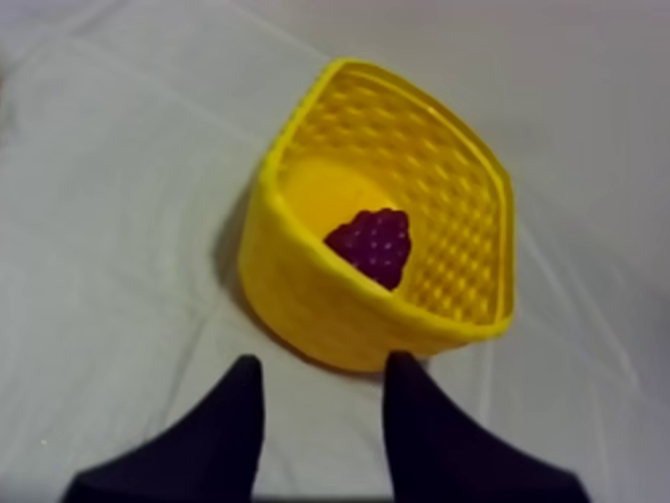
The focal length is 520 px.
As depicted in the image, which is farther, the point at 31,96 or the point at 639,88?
the point at 639,88

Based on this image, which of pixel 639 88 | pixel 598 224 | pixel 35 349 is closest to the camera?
pixel 35 349

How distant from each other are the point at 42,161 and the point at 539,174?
561mm

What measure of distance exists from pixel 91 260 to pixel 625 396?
0.563 metres

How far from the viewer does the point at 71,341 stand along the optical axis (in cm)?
26.9

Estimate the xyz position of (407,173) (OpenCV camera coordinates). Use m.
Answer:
(0.064, -0.069, 0.455)

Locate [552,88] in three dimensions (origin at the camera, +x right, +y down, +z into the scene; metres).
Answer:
(0.254, -0.191, 0.550)

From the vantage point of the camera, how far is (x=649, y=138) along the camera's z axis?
1.834 ft

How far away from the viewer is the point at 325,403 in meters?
0.335

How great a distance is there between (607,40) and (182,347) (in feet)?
1.750

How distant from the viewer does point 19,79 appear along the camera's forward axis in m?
0.339

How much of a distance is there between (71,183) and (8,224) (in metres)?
0.055

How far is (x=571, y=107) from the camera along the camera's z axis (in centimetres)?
55.9

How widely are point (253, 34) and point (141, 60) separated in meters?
0.148

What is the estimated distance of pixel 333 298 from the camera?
10.75 inches

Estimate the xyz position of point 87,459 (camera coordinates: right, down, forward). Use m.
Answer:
(-0.132, 0.111, 0.239)

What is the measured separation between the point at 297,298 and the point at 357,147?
0.201 m

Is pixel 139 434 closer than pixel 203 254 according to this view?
Yes

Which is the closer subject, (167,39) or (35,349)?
(35,349)

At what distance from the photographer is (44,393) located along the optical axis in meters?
0.245

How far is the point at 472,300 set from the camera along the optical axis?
0.362 metres

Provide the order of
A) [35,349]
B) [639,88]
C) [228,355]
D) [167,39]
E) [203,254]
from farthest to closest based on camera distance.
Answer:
[639,88] > [167,39] > [203,254] > [228,355] > [35,349]

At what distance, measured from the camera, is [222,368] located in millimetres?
310
